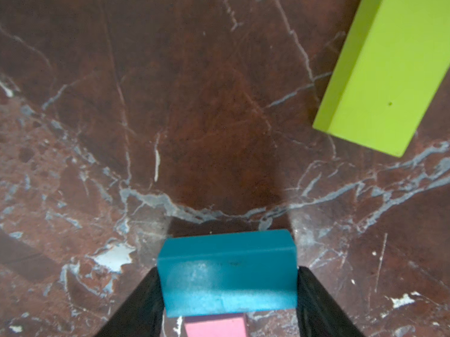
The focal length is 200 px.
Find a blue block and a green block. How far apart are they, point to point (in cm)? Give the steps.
Blue block: pixel (235, 272), depth ≈ 8.5 cm
Green block: pixel (412, 21), depth ≈ 6.1 cm
Offset in the image plane ≈ 9.9 cm
Depth offset = 8.5 - 6.1 = 2.4 cm
Distance = sqrt(offset in the image plane^2 + depth offset^2) = sqrt(9.9^2 + 2.4^2) = 10.2 cm
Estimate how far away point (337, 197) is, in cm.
9.4
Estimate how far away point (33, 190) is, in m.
0.09
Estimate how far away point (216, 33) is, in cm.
7.4
